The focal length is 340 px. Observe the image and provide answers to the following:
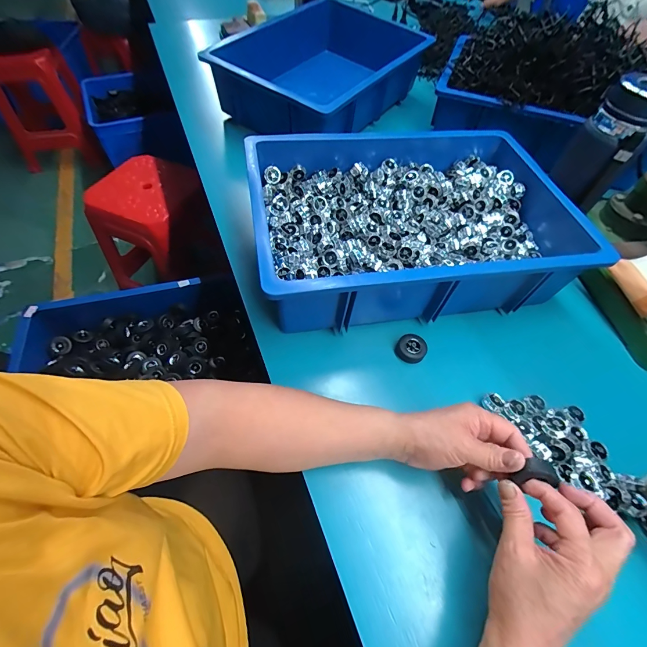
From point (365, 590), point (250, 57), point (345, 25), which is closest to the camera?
point (365, 590)

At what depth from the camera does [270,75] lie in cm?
105.5

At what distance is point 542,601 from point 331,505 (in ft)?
0.591

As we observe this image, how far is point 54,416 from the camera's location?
22.6 cm

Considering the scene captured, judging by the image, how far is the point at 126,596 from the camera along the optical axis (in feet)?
0.749

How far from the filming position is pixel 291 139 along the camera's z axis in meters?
0.554

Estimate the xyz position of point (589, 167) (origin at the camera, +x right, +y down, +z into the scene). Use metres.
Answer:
(0.379, -0.223, 0.484)

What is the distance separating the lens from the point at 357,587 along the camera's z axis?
31.4 centimetres

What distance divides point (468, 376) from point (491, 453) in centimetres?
22.1

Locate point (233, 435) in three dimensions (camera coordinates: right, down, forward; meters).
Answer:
(-0.085, 0.106, 0.320)

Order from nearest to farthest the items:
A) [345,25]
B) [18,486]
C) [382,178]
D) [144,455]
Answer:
1. [18,486]
2. [144,455]
3. [382,178]
4. [345,25]

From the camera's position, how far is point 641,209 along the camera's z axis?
1.831 feet

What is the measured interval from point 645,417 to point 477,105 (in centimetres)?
63.4

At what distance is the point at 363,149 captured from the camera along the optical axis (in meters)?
0.591

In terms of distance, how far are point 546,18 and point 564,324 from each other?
60.7cm

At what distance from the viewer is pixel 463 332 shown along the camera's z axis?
50.4 centimetres

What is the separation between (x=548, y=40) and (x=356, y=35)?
27.03 inches

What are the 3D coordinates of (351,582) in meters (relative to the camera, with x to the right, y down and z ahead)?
(0.026, 0.242, 0.317)

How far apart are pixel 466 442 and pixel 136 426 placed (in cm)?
28.1

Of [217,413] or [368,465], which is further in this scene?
[368,465]

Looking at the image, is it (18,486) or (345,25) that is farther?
(345,25)

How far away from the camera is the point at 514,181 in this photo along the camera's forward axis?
561mm
